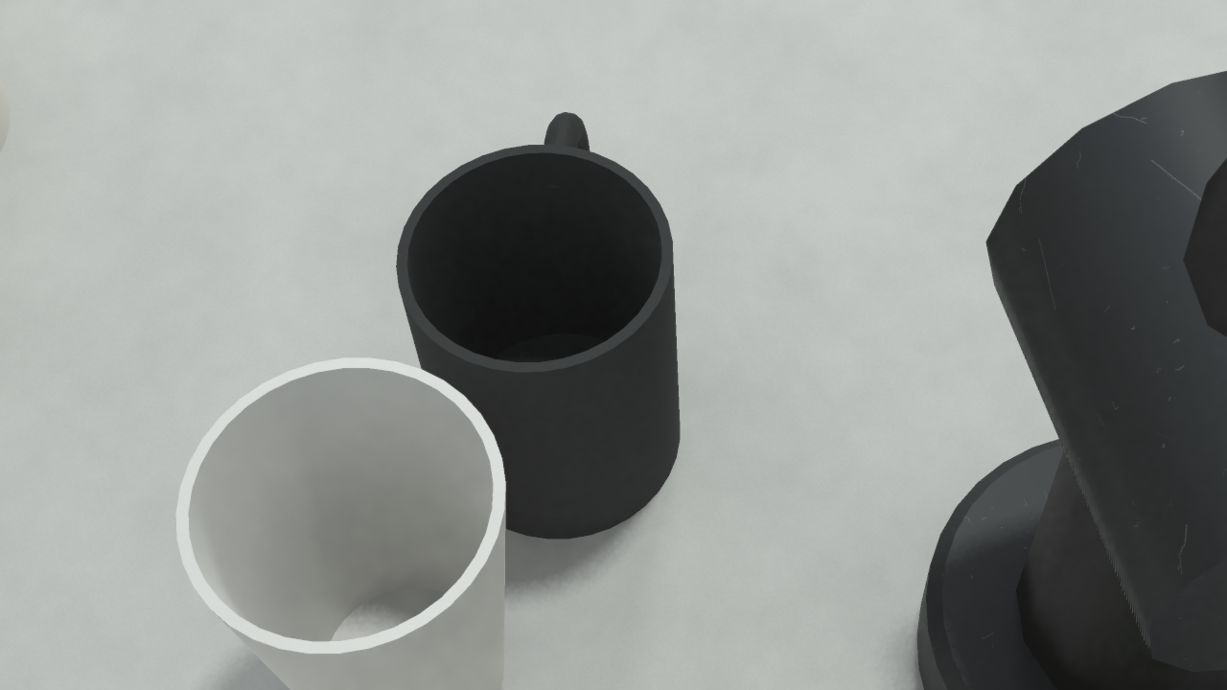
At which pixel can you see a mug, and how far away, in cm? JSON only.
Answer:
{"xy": [545, 295], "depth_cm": 55.6}

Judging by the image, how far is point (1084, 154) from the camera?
368 millimetres

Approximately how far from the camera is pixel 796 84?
24.87 inches

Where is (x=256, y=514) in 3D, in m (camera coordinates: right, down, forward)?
(-0.094, 0.044, 0.465)

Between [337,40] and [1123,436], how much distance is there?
1.274 ft

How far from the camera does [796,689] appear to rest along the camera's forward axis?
51.2cm

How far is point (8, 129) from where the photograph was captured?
639 mm

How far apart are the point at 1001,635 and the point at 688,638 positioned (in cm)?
9.3

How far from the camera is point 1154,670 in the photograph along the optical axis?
1.421 feet

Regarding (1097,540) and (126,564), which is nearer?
(1097,540)

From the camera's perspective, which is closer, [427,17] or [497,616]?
[497,616]

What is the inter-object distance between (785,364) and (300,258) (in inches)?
6.65

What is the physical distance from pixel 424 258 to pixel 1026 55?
0.255 m

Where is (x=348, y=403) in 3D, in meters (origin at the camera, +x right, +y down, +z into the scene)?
(-0.069, 0.015, 0.458)

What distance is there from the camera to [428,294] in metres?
0.508

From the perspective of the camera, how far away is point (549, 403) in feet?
1.548

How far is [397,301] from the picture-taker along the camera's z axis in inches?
23.26

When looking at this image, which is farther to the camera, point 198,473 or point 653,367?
point 653,367
